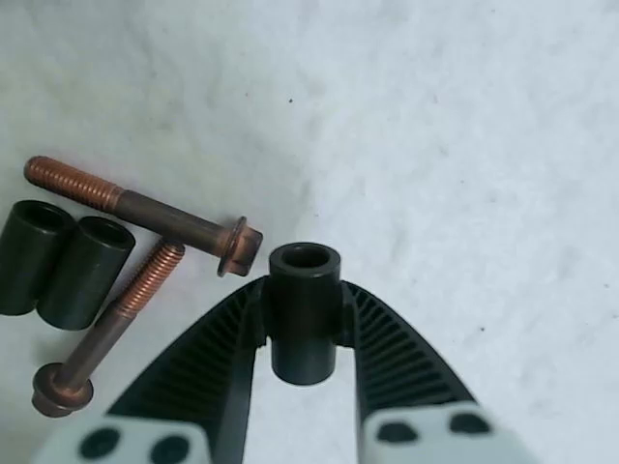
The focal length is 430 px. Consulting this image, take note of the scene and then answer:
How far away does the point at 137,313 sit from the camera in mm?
147

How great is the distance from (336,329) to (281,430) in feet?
0.240

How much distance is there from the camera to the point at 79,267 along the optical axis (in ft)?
0.428

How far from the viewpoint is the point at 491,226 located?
150 mm

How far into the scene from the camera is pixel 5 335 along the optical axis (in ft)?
0.506

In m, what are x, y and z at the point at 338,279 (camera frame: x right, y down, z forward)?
(0.005, 0.013, 0.119)

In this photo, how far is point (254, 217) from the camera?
0.145 metres

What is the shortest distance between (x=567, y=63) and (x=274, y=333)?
0.122 m

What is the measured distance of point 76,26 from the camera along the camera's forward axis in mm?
127

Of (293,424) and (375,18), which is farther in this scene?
(293,424)

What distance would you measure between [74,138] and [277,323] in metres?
0.085

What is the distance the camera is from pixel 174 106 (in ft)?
0.441

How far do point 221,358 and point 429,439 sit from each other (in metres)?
0.047

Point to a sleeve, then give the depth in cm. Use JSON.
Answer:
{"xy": [305, 333], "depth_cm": 11.8}

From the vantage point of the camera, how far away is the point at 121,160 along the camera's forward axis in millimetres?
138

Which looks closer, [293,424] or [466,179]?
[466,179]

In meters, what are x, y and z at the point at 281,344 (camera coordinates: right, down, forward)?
(-0.011, 0.031, 0.121)
